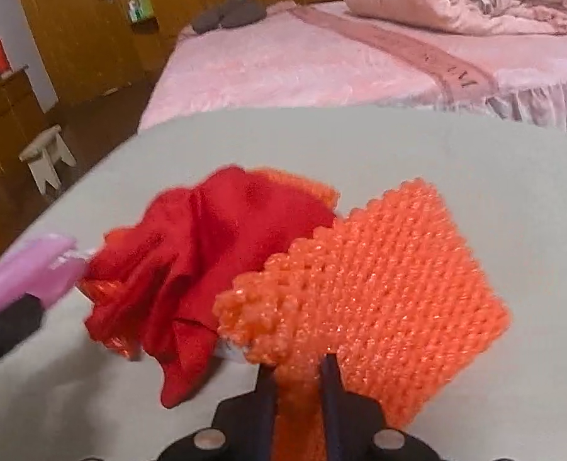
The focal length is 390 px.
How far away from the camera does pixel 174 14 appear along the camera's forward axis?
104.16 inches

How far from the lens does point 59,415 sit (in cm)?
19.0

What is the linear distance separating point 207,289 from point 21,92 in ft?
8.202

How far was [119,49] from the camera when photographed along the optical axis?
3.059m

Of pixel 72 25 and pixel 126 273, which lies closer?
pixel 126 273

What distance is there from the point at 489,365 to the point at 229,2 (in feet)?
6.524

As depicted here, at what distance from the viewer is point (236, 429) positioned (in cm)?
7.8

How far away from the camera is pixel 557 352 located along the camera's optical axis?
0.520 feet

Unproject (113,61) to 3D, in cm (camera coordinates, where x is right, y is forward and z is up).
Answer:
(-158.3, 312.1, 161.7)

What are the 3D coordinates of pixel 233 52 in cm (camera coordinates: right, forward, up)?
(-15.2, 107.4, 54.1)

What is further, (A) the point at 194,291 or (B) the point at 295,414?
(A) the point at 194,291

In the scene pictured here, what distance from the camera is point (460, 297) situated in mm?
136

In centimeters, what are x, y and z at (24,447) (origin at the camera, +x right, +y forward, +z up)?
(-16.7, 17.3, -13.0)

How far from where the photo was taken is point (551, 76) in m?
0.665

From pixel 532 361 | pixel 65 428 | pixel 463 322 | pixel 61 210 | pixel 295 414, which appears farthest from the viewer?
pixel 61 210

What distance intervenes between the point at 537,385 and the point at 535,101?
76.5 cm

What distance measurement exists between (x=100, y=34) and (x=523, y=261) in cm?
377.1

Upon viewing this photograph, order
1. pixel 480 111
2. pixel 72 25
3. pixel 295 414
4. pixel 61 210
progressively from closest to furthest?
pixel 295 414
pixel 61 210
pixel 480 111
pixel 72 25

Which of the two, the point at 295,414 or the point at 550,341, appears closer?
the point at 295,414

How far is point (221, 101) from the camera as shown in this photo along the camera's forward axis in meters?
0.717

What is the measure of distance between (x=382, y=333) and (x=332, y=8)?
5.987 feet

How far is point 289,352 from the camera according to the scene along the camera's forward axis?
0.113 m

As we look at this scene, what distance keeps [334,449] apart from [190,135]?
43.8cm
